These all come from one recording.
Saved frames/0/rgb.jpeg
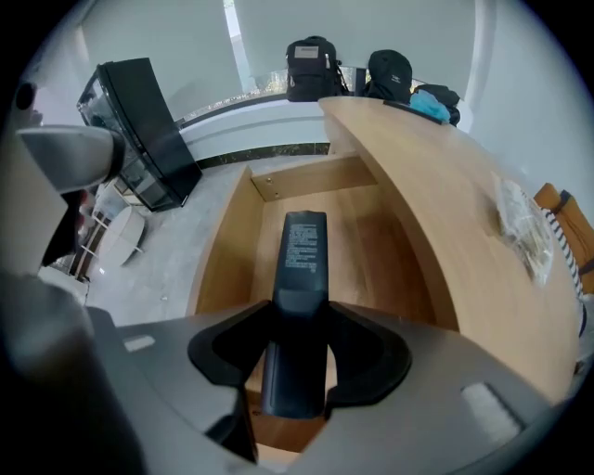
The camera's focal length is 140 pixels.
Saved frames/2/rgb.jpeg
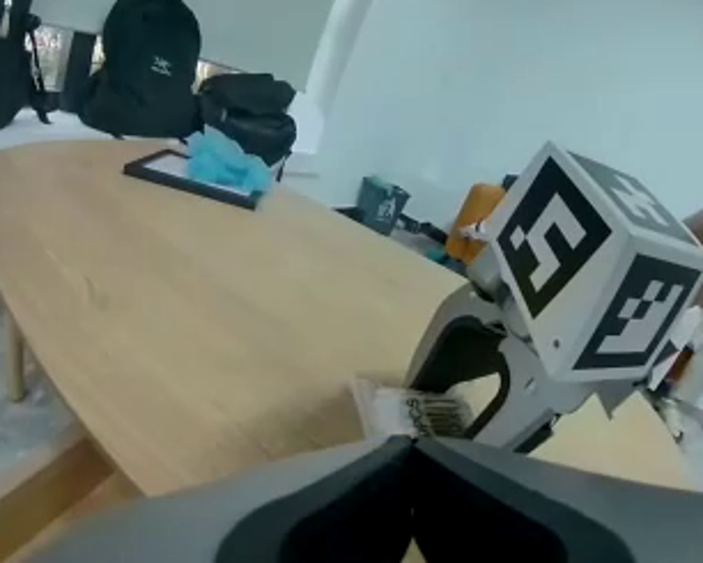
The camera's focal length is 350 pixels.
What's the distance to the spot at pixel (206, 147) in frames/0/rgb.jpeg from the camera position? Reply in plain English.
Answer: It's 35.8 inches away.
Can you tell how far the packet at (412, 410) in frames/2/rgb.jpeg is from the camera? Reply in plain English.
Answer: That's 8.3 inches.
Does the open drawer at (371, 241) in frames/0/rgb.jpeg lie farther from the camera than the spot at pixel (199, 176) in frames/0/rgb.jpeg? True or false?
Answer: false
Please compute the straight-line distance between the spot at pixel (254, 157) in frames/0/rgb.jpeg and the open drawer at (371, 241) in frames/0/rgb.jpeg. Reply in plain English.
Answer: roughly 45.5 inches
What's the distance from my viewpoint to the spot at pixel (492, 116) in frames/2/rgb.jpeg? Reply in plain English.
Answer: Depth: 80.0 inches.
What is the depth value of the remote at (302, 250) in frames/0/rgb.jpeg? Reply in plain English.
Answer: About 4.5 inches.
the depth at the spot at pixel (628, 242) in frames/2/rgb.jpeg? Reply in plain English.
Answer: It's roughly 3.5 inches from the lens.
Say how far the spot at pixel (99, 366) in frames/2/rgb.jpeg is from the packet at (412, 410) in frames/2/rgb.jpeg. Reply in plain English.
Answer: I get 7.8 inches.
